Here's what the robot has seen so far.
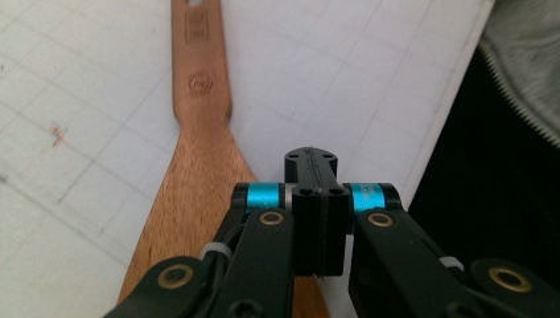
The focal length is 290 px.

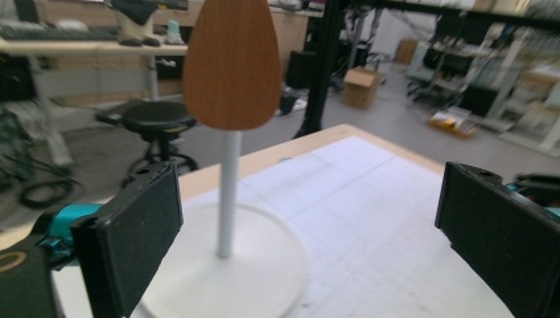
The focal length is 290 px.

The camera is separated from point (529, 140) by 296.4 cm.
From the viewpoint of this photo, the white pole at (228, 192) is 30.8 cm away.
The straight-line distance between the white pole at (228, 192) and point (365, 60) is 422.3 cm.
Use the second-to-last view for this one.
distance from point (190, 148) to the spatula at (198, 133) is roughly 0.7 cm
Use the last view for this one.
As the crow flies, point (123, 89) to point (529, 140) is 378.1 cm.
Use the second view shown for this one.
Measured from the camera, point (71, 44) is 124.8 cm away.
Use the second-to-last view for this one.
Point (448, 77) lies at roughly 13.4 cm from the camera.
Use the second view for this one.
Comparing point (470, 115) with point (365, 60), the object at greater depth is point (365, 60).
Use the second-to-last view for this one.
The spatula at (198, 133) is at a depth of 11.8 cm.
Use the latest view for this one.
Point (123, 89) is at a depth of 182.7 cm.
